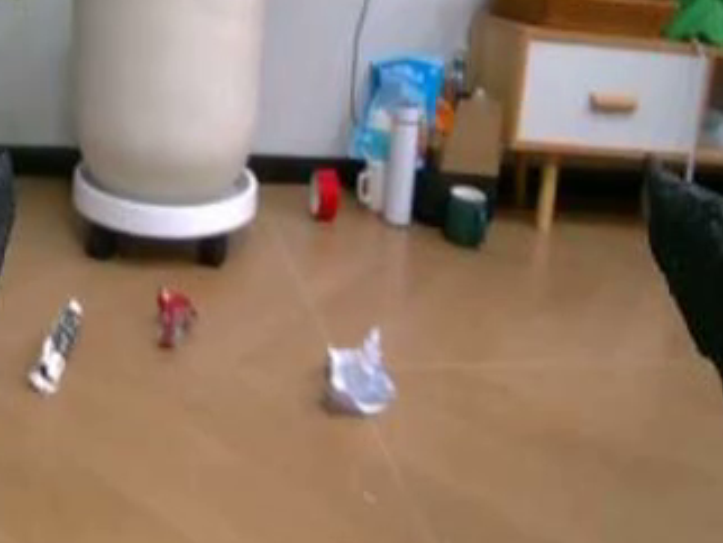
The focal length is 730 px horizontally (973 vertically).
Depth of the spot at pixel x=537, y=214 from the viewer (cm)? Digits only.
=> 195.2
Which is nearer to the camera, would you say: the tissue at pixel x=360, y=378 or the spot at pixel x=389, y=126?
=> tissue at pixel x=360, y=378
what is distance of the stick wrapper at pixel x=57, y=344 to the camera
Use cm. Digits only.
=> 107.2
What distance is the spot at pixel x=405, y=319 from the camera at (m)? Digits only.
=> 1.392
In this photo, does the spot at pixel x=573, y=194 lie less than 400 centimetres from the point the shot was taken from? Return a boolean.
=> True
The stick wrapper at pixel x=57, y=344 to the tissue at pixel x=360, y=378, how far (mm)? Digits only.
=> 465
